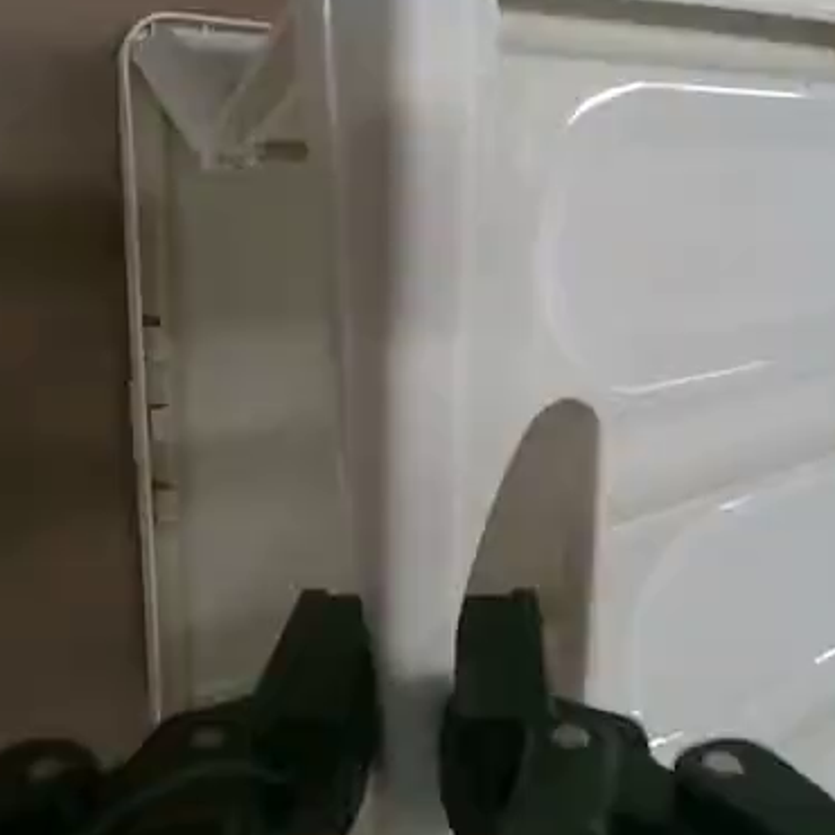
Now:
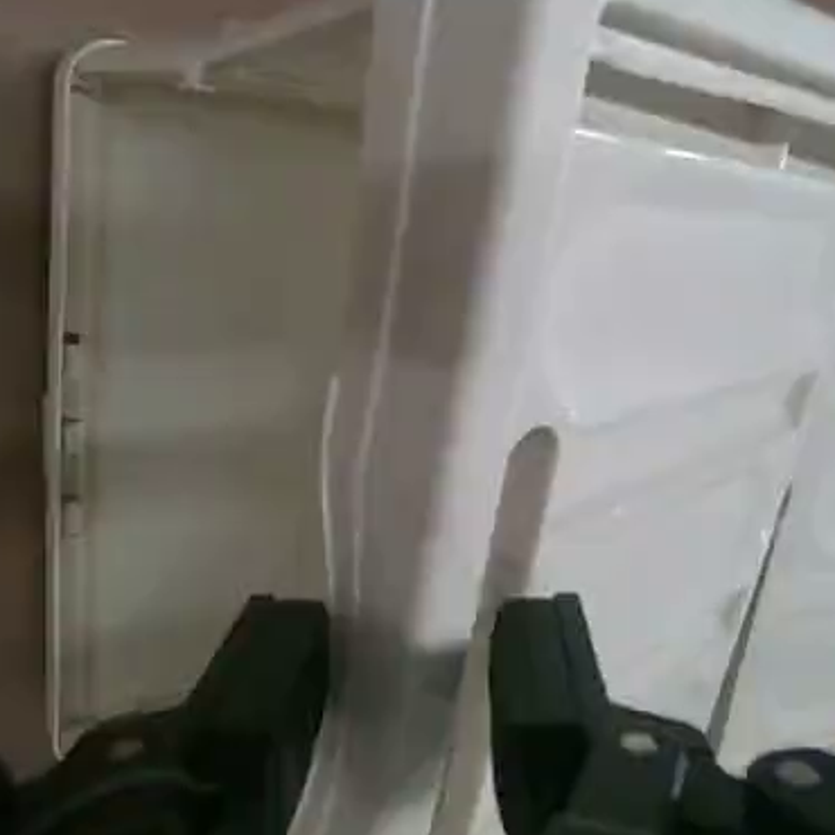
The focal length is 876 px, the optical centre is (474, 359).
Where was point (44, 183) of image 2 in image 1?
[115, 165]
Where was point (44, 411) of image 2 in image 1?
[130, 398]
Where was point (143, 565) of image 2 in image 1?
[237, 553]
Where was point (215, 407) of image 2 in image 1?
[302, 389]
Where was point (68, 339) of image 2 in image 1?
[147, 322]
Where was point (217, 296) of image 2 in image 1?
[298, 274]
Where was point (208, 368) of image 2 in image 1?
[293, 350]
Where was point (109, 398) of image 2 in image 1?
[194, 384]
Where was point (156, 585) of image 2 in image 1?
[252, 574]
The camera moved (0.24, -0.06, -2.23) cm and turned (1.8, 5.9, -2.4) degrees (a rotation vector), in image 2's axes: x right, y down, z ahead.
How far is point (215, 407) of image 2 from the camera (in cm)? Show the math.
Same point in image 1: (302, 389)
Lens distortion: small
Corrected for the turn = (302, 389) rotated by (-1.8, -5.9, 2.4) degrees = (204, 408)
Shift in x = 204 - 215 = -11 px
Pixels from centre = 204 - 474 = -270 px
Depth = (focal length * move right - pixels from centre * move ahead) / shift = (876 * 0.24 - (-270) * (-2.23)) / (-11) = (210.24 - 602.1) / (-11) = -391.86 / (-11) = 35.6 cm
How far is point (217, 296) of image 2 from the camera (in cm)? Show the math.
Same point in image 1: (298, 274)
Lens distortion: small
Corrected for the turn = (298, 274) rotated by (-1.8, -5.9, 2.4) degrees = (206, 290)
Shift in x = 206 - 217 = -11 px
Pixels from centre = 206 - 474 = -268 px
Depth = (focal length * move right - pixels from centre * move ahead) / shift = (876 * 0.24 - (-268) * (-2.23)) / (-11) = (210.24 - 597.64) / (-11) = -387.4 / (-11) = 35.2 cm
